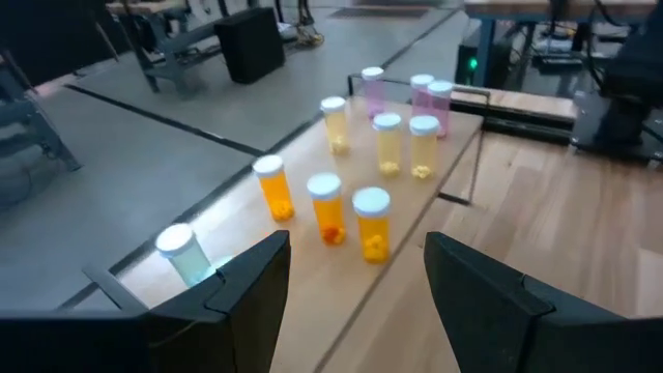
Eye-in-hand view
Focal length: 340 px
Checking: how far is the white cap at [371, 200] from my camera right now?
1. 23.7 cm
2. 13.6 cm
1
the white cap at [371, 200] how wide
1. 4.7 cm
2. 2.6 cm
2
